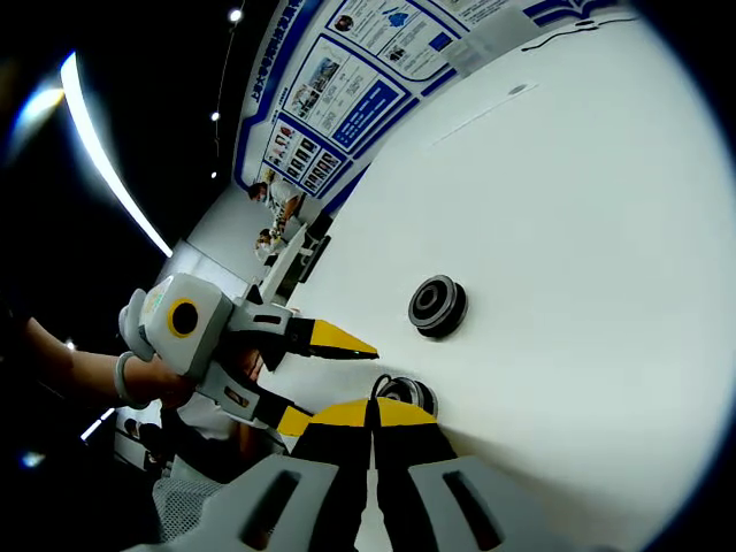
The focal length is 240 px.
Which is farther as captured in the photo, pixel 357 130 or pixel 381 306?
pixel 357 130

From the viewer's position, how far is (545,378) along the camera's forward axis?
8.8 cm

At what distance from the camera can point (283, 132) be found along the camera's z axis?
250.9 centimetres

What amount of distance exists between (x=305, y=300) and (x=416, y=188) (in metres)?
0.33

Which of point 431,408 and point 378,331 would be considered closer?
point 431,408

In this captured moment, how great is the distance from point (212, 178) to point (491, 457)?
16.416ft

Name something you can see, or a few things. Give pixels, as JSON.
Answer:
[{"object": "rubber ring", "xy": [381, 385]}]

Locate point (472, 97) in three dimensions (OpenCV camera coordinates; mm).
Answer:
(241, -455, 423)

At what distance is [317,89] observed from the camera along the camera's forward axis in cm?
183.2

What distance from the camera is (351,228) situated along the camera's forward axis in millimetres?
549

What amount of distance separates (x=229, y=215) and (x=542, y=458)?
16.691 feet

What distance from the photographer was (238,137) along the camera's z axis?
9.016ft

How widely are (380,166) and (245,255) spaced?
4.16 meters

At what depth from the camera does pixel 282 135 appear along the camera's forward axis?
8.351 feet

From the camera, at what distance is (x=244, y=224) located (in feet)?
13.57

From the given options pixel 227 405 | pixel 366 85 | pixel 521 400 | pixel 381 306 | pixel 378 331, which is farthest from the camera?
pixel 366 85

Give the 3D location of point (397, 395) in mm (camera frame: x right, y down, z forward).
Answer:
(15, 67, 137)

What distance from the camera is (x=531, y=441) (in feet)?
0.25
